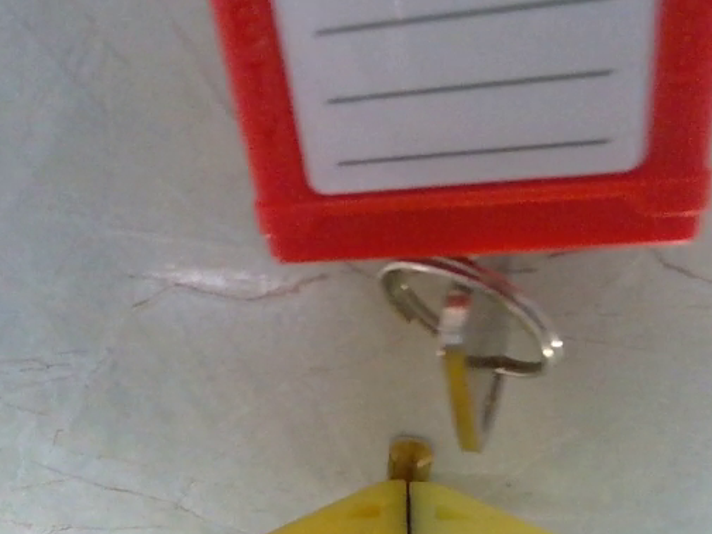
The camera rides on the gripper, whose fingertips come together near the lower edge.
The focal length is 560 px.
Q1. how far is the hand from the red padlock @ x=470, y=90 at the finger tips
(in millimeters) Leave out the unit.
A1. 72

